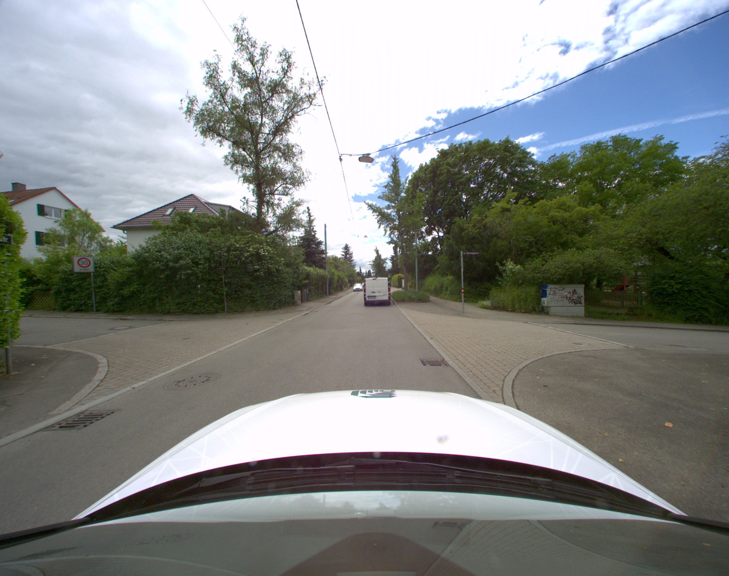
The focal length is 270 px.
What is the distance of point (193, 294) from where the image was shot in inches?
567

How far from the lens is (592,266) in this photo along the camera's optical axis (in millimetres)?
13783

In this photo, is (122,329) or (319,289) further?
(319,289)

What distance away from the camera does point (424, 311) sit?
1484 cm

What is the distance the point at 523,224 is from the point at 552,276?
29.1 feet

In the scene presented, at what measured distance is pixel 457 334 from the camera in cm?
846

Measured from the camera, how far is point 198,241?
1454cm

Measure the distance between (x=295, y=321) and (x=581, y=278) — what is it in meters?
14.7

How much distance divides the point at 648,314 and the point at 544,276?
673cm

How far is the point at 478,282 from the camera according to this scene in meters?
20.3

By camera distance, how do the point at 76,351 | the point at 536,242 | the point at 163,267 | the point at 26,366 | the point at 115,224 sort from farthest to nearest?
the point at 115,224 → the point at 536,242 → the point at 163,267 → the point at 76,351 → the point at 26,366

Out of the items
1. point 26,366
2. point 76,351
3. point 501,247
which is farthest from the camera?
point 501,247

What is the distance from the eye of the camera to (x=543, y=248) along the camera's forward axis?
1993 cm

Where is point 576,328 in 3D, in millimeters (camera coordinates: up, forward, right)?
(-1629, 10793, 8202)

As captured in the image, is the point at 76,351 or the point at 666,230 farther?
the point at 666,230

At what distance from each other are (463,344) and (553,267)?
401 inches

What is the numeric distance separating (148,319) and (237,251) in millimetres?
5142

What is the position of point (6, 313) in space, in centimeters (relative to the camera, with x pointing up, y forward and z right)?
(-47, 480, -639)

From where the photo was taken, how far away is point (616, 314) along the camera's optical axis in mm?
14192

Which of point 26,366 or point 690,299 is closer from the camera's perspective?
point 26,366

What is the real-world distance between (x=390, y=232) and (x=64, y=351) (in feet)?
66.5

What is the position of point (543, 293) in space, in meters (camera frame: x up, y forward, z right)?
(-0.35, 14.40, 9.17)

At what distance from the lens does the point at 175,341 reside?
8269 mm
